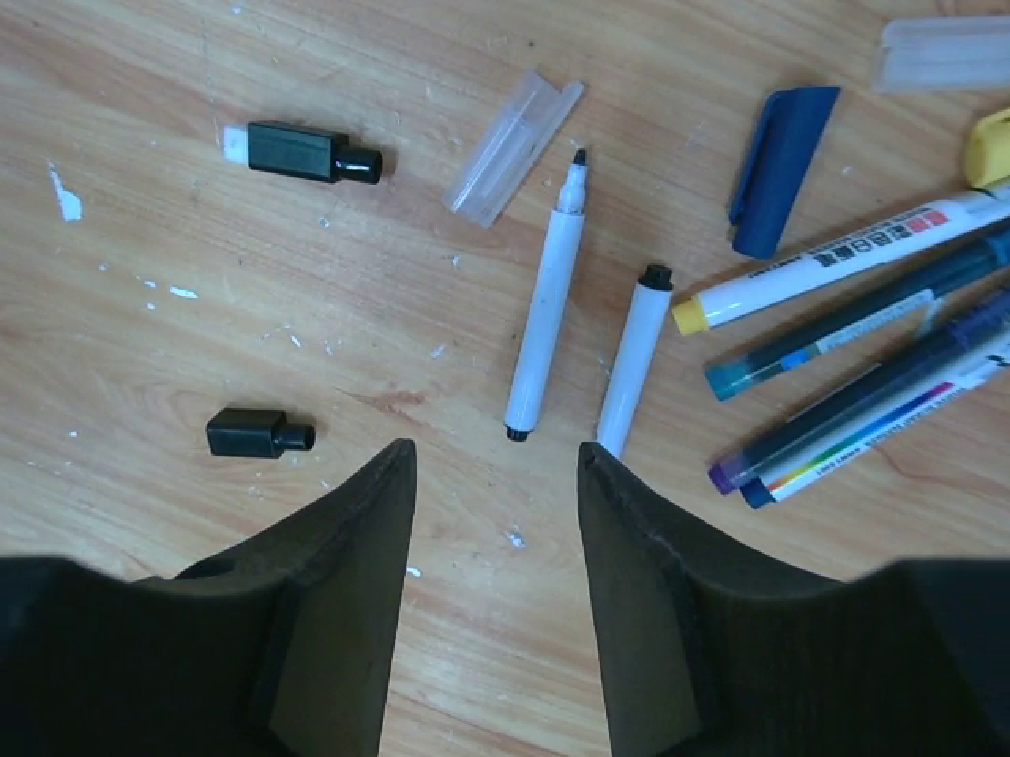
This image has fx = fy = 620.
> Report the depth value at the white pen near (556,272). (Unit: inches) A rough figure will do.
7 in
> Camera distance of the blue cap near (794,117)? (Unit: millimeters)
142 mm
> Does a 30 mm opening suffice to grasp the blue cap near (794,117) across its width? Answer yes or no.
yes
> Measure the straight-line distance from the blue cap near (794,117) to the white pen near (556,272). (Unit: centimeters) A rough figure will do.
7 cm
